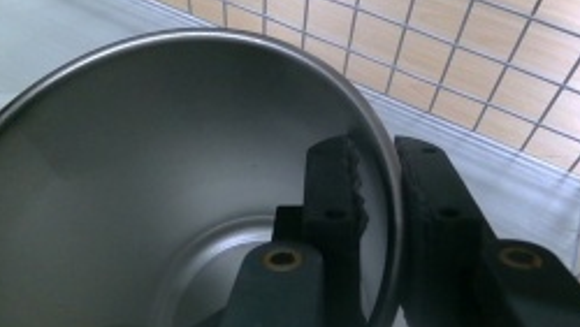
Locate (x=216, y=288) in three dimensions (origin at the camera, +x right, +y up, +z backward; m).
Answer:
(-0.025, -0.043, -0.178)

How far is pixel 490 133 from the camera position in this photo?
270 mm

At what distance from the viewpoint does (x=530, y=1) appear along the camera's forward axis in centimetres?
35.4

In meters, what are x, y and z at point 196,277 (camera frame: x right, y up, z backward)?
(-0.032, -0.040, -0.181)

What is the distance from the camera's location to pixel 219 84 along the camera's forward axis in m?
0.153

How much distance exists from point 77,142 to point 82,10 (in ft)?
0.598

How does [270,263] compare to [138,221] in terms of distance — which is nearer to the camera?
[270,263]

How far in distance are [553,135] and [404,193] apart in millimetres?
220

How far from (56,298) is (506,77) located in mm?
268

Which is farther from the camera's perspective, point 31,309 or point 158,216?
point 158,216

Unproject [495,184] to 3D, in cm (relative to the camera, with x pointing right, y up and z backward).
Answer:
(9.8, -1.0, -23.4)

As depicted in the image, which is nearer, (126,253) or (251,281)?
(251,281)

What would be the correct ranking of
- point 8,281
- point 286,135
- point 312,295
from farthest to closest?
1. point 286,135
2. point 8,281
3. point 312,295

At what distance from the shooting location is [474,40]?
32.1 cm

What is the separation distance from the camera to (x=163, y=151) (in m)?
0.169

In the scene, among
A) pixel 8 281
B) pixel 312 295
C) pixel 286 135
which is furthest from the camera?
pixel 286 135

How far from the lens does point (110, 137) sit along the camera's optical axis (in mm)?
158

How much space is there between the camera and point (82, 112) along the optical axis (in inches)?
5.76

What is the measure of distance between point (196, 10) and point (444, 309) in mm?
286

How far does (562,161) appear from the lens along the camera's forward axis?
10.30 inches

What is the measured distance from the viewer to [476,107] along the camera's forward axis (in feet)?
0.920

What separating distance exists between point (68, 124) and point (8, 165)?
0.77 inches

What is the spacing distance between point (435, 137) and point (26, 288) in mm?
187
